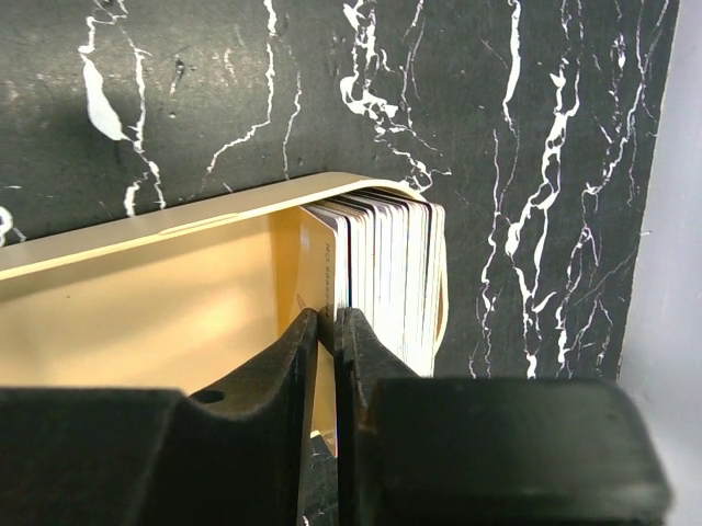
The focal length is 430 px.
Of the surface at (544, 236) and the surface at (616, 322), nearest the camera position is the surface at (544, 236).
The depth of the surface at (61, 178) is 15.0 cm.
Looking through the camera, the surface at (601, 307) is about 34.0 cm away.
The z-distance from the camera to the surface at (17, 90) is 13.8 cm.
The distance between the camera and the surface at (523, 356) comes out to 31.0 cm.
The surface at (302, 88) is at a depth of 18.0 cm.
